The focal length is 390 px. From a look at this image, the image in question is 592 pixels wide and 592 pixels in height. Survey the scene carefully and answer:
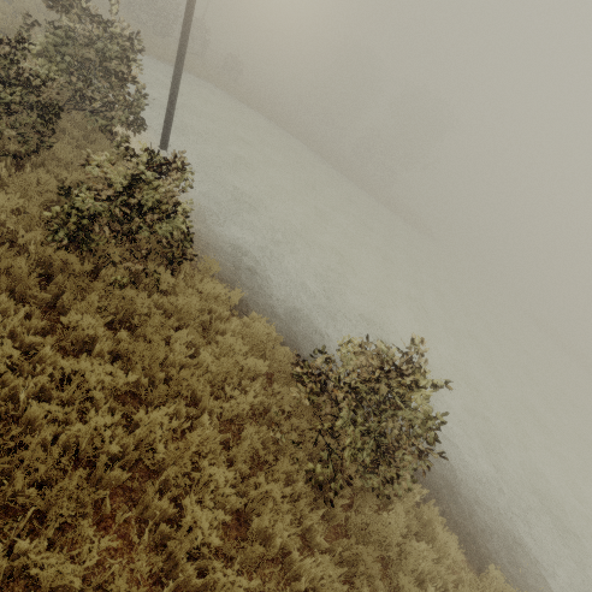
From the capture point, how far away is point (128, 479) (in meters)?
4.62

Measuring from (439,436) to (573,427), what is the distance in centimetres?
1803

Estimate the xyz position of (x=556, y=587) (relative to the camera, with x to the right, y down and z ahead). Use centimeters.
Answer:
(567, 630, 844)

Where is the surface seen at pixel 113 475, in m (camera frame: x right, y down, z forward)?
(-1.93, 1.90, 4.27)

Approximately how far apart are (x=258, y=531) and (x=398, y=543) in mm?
2584

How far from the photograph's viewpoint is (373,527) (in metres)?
5.70

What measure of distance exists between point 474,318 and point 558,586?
2183 cm

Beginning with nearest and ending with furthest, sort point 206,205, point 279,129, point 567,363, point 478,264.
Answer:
point 206,205
point 279,129
point 567,363
point 478,264

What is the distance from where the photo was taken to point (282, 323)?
957cm

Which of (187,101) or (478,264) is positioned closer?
(187,101)

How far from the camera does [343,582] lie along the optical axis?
17.5 ft

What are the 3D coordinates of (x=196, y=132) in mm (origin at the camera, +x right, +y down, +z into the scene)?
(-4710, -7835, 18231)

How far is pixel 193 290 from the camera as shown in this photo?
25.0 feet

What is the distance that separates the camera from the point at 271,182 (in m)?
20.4

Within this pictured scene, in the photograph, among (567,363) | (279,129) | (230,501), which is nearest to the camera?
(230,501)

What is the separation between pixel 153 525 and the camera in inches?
174

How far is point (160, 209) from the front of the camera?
6.56 metres

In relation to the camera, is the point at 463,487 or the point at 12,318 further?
the point at 463,487

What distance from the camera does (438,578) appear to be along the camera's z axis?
601 cm

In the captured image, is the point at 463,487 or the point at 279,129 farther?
the point at 279,129

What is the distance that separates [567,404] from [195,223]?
28518mm

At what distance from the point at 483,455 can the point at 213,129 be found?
19.7 metres
